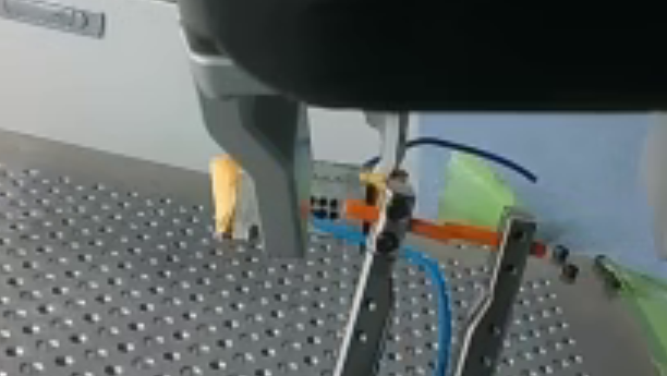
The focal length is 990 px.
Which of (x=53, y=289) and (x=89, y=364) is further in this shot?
(x=53, y=289)

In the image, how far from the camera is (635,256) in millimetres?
721

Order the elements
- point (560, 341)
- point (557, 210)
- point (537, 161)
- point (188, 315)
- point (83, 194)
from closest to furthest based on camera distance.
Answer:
point (188, 315), point (560, 341), point (83, 194), point (557, 210), point (537, 161)

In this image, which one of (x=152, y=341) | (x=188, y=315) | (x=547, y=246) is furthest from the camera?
(x=547, y=246)

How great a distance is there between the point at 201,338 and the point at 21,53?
745 mm

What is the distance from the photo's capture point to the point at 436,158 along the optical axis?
77.8 centimetres

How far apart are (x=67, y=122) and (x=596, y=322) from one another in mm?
742

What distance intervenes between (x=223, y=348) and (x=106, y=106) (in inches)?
28.70

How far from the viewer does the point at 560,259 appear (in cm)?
65.8

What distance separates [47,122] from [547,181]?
0.60 metres

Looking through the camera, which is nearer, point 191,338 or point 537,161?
point 191,338

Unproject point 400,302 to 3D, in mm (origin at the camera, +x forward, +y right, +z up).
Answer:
(540, 37, -63)

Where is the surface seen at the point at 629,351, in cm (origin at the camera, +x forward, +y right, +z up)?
(54.5, 16.5, -9.1)

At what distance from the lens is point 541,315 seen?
56.6 cm

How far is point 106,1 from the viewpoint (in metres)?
1.09

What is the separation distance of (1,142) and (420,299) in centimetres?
28.8

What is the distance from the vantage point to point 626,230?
2.460 feet

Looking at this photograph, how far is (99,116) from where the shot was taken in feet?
3.74

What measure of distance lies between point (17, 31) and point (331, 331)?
0.74 metres

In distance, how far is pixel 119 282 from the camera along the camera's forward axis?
49.6 centimetres

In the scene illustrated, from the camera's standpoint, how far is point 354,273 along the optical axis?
1.858 ft

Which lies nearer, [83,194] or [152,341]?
[152,341]

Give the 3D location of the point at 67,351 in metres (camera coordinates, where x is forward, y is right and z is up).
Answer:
(0.427, -0.111, -0.068)
